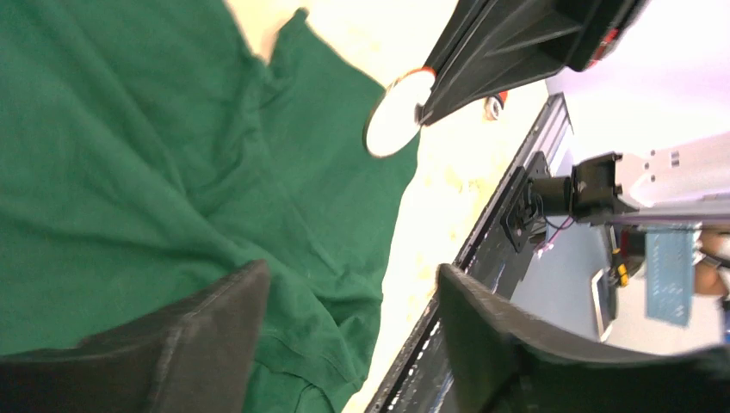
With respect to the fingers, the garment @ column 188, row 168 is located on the left.
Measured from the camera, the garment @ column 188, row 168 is twenty-three centimetres away.
